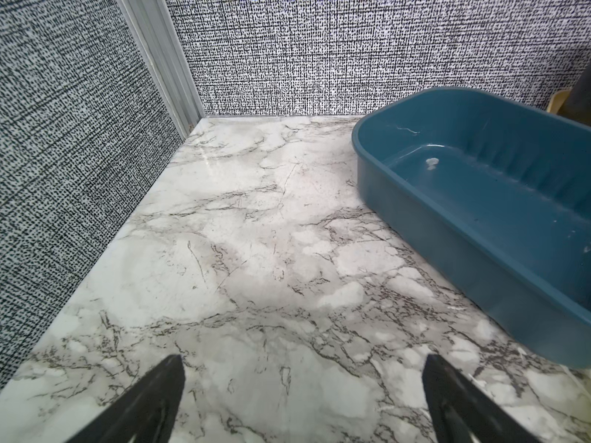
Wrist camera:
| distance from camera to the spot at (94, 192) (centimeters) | 30.3 |
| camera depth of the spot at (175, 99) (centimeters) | 41.9 |
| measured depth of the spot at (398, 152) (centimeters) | 29.3 |
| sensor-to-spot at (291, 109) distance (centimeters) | 43.0 |
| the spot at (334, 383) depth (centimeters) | 16.0 |
